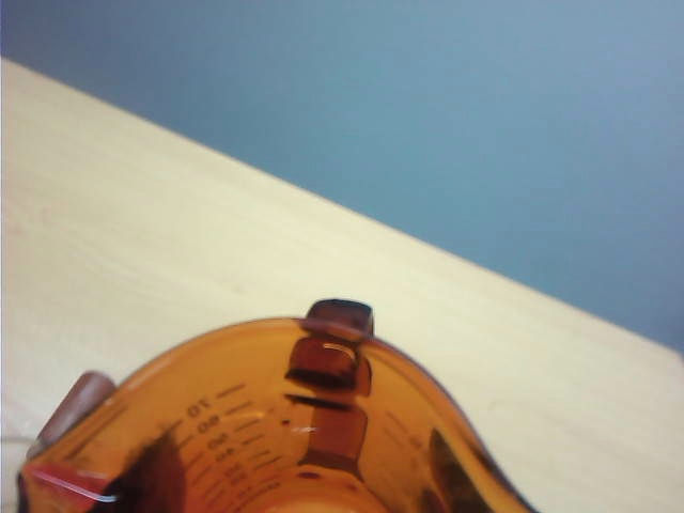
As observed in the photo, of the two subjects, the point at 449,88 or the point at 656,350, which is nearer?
the point at 449,88

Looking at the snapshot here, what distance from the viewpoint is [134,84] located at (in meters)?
0.53

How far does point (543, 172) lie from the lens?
462 mm

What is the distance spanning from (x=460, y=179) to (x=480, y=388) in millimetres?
208

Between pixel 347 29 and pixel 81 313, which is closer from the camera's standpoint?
pixel 81 313

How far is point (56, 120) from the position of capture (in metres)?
0.50

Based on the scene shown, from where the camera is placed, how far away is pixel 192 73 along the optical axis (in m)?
0.51

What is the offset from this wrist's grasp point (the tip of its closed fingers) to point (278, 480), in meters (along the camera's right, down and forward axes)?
(-0.005, 0.009, 0.004)

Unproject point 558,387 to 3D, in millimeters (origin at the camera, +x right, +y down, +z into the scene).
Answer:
(183, 115, 424)

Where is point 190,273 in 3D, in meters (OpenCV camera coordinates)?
(-0.125, 0.014, 0.387)

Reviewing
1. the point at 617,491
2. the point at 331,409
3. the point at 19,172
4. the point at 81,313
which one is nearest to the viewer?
the point at 331,409

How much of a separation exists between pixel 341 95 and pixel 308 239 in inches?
5.71

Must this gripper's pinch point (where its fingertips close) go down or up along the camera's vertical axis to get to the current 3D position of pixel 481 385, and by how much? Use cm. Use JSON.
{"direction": "down", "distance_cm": 6.8}

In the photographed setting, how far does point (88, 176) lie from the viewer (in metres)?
0.44

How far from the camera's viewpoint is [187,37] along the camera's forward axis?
19.24 inches

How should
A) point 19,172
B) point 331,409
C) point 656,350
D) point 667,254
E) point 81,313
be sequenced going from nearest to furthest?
point 331,409 < point 81,313 < point 19,172 < point 667,254 < point 656,350

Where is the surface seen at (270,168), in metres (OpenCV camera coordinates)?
(-0.086, -0.097, 0.543)

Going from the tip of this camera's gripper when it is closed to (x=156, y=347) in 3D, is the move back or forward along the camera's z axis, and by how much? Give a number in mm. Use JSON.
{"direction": "forward", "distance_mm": 225}

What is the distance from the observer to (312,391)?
0.08 m

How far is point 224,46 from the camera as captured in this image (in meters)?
0.48

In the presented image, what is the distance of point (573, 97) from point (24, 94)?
545 millimetres

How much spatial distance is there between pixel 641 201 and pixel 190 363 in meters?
0.48

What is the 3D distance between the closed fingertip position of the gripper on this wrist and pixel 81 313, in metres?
0.28

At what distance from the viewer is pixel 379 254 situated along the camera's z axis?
0.50 m

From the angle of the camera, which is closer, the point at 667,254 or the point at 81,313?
the point at 81,313

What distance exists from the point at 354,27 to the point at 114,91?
28.6 cm

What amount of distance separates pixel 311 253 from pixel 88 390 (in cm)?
25.2
